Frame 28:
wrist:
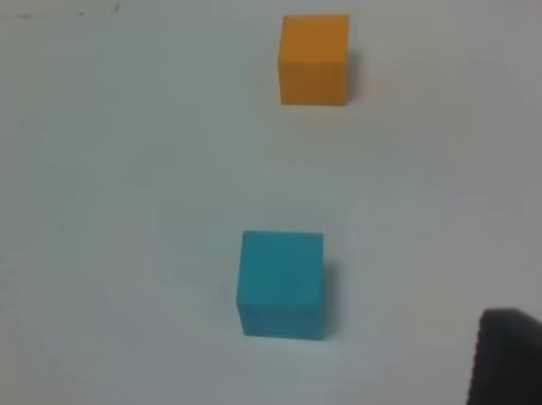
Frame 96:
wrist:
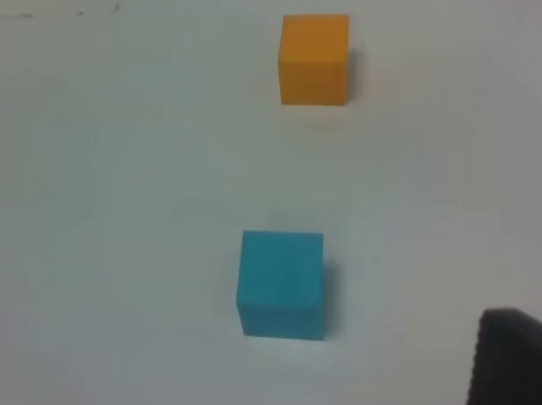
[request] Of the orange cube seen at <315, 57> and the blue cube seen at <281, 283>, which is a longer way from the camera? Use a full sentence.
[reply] Given the orange cube seen at <315, 57> and the blue cube seen at <281, 283>, the farther one from the lens is the orange cube.
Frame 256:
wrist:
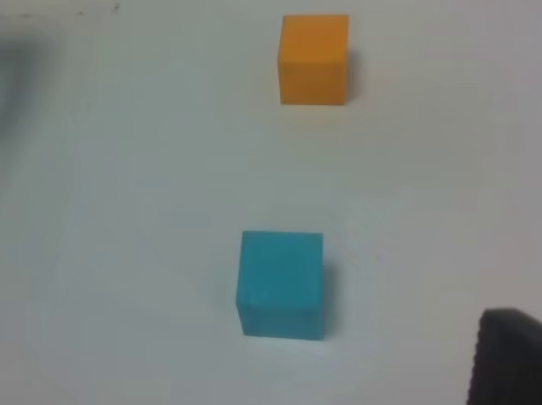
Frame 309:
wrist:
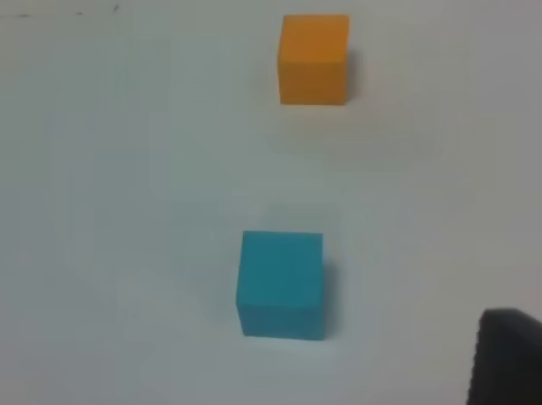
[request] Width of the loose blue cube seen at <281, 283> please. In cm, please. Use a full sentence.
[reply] Width-wise, the loose blue cube seen at <281, 283> comes in at 4.2 cm.
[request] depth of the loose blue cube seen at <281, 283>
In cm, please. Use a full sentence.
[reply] In camera coordinates, the loose blue cube seen at <281, 283> has a depth of 35.3 cm.
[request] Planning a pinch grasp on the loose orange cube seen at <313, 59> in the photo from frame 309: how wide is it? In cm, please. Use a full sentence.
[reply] A grasp on the loose orange cube seen at <313, 59> in the photo from frame 309 requires a jaw opening of about 4.1 cm.
